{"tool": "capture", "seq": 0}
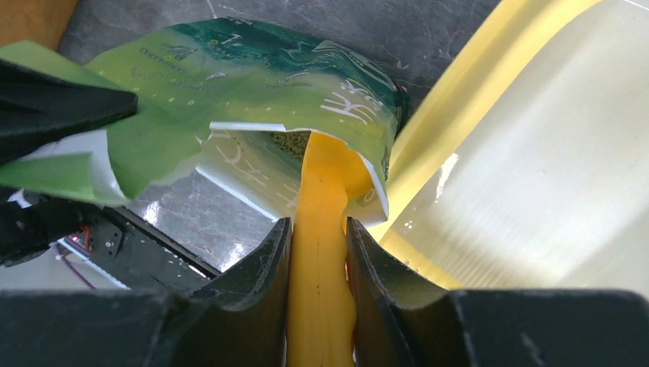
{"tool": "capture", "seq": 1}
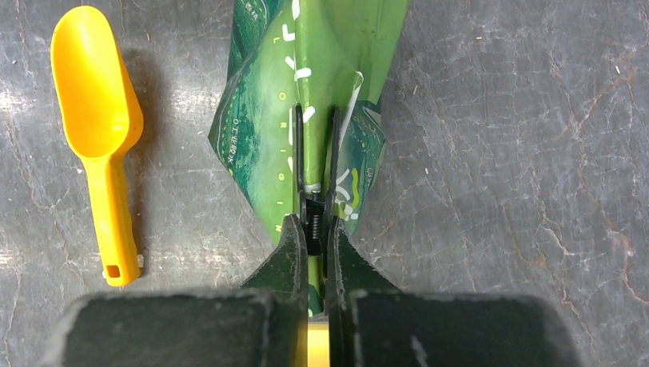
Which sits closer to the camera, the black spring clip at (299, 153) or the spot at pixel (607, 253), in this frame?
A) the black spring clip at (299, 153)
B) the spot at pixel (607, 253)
A
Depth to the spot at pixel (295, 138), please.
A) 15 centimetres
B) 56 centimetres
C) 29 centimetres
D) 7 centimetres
A
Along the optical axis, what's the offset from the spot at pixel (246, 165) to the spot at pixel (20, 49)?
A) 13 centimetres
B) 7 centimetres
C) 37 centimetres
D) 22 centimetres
A
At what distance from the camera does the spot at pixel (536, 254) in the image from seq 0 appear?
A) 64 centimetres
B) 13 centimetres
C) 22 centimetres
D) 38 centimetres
D
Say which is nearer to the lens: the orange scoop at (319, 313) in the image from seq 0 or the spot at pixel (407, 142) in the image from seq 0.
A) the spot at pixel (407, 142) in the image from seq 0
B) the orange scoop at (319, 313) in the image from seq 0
B
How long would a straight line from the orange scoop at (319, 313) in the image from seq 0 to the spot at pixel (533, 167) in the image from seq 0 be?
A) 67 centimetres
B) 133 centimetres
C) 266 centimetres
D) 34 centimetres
D
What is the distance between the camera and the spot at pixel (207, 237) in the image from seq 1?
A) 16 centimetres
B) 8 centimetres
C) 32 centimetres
C
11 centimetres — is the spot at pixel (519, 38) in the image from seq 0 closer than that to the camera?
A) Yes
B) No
B
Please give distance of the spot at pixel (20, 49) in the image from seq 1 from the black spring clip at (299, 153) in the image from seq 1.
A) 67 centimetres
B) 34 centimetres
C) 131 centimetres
B
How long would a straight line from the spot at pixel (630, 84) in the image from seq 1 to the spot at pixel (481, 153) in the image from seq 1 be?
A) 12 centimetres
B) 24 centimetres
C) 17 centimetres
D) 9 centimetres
C
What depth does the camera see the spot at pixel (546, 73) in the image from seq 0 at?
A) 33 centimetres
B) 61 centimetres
A
